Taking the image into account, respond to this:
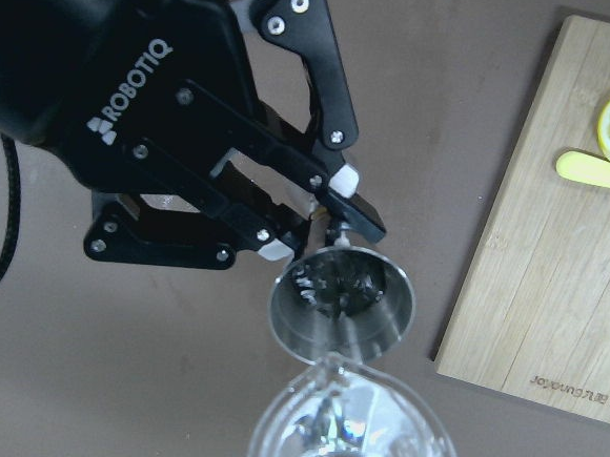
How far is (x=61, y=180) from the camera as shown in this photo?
0.492 m

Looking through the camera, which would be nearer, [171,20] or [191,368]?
[171,20]

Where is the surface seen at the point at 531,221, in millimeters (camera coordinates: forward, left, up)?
(414, -192, 6)

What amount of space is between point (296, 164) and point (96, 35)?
3.05 inches

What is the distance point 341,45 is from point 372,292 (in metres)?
0.292

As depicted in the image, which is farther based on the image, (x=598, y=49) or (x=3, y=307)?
(x=3, y=307)

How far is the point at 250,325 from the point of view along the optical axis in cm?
51.1

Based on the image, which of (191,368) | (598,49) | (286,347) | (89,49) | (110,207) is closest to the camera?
(89,49)

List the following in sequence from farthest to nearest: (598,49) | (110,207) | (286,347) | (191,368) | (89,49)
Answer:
(191,368)
(598,49)
(110,207)
(286,347)
(89,49)

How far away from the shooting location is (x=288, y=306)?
6.75 inches

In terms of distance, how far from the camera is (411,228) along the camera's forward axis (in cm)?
45.0

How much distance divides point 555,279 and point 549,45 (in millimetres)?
197

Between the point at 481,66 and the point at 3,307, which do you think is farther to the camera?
the point at 3,307

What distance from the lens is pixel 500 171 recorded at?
1.381 feet

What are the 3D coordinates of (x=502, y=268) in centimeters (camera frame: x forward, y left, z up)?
(43.2, -17.4, -3.5)

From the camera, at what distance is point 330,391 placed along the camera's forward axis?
6.83 inches

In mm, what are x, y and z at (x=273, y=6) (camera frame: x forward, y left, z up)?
(150, 10, 69)

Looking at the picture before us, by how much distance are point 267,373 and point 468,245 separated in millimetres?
250

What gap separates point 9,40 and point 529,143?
373mm

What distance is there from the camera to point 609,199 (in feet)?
1.305

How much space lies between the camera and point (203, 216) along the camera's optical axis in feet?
0.695

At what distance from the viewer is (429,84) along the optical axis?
40.7 cm

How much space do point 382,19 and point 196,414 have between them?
1.508ft
